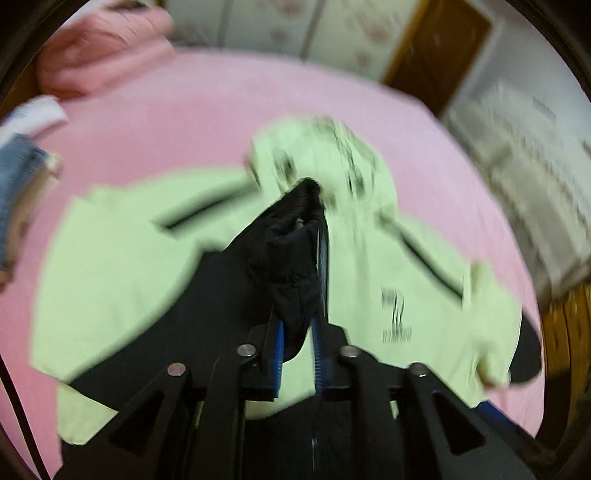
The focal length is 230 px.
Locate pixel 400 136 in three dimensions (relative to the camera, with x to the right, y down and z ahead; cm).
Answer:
(35.6, -38.1, 63.1)

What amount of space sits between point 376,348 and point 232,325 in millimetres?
152

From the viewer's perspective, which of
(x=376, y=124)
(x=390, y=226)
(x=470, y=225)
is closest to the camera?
(x=390, y=226)

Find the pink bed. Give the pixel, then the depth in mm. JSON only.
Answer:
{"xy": [222, 111], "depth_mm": 442}

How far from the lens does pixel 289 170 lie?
0.32 metres

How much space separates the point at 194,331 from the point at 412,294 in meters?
0.26

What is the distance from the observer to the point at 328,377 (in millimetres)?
71

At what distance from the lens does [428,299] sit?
276 millimetres

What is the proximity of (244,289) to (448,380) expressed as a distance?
0.924ft

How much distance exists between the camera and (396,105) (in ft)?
3.06

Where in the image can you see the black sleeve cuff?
(292, 244)

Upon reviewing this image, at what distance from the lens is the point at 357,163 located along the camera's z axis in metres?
0.39

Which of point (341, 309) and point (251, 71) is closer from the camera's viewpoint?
point (341, 309)

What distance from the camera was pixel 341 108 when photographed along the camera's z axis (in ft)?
2.06

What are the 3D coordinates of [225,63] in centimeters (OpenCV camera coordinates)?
(-31.2, -86.3, 75.7)

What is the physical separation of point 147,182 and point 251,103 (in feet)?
1.26

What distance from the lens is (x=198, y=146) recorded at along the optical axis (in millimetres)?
347

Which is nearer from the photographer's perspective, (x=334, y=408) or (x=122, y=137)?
(x=334, y=408)

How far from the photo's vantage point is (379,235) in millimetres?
311
